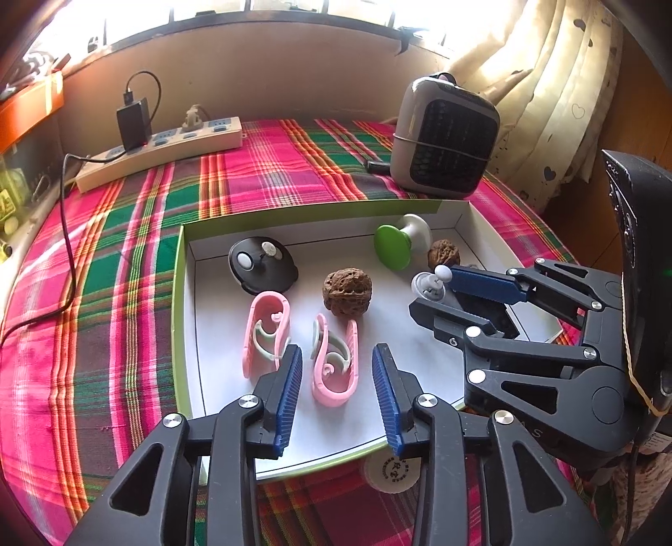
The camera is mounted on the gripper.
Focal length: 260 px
What's the distance from my viewpoint to the white tray at (185, 319)? I need it in centimetres. Digits only. Answer: 11.9
What's the distance from my viewpoint to the black disc at (263, 265)? I need it in centimetres. Digits only. Answer: 14.7
What's the distance from my viewpoint to the surface at (287, 200)? I need it in centimetres. Digits only. Answer: 22.5
What's the distance from my viewpoint to the walnut at (347, 292)? I need it in centimetres. Digits only. Answer: 14.1
What's the distance from my viewpoint to the surface at (358, 391)? I need it in centimetres. Digits only. Answer: 13.2
